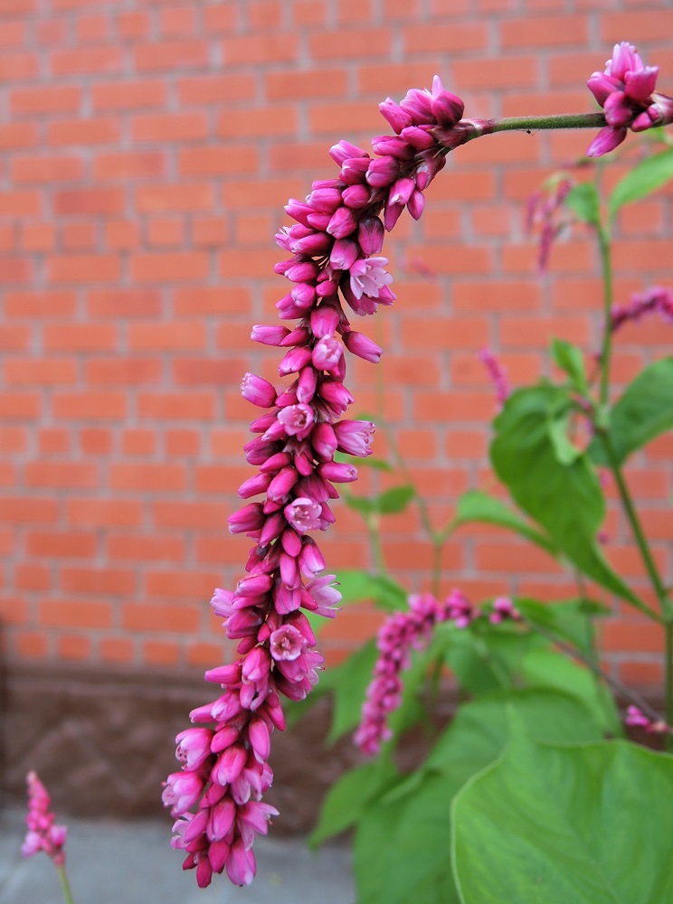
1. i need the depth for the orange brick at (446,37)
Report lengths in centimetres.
around 339.8 cm
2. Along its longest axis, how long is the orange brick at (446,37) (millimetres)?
around 240 mm
